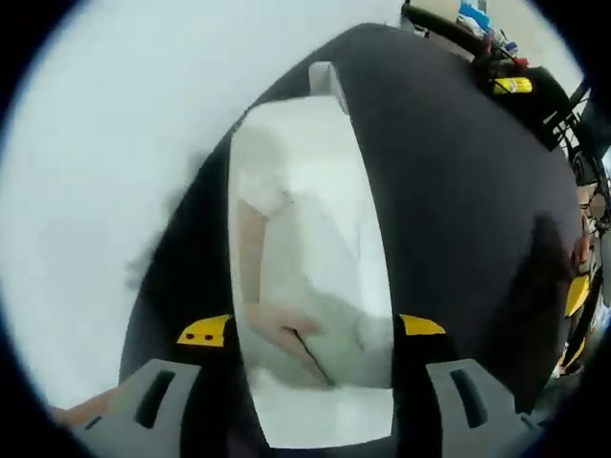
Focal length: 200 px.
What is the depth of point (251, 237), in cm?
8.6
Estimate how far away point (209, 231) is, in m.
0.158
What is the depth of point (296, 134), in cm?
10.0
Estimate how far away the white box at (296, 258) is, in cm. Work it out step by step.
Real size ≈ 6.9 cm
Edges: (230, 267), (382, 247)
Size in the image = sqrt((382 - 230)^2 + (267 - 247)^2) = 153 px
Depth = focal length * real size / size in the image = 200 * 6.9 / 153 = 9.0 cm
